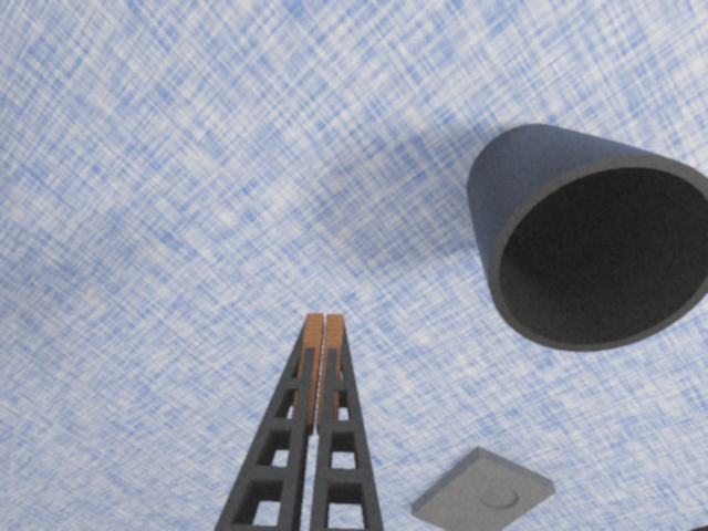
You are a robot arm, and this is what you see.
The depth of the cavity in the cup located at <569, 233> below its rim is 9.8 centimetres.
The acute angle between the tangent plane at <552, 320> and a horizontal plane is 87 degrees.
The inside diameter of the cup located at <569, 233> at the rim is 7.5 centimetres.
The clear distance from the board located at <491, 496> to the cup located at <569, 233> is 20.3 centimetres.
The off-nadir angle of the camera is 29 degrees.
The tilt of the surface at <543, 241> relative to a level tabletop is 85 degrees.
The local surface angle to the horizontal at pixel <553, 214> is 0 degrees.
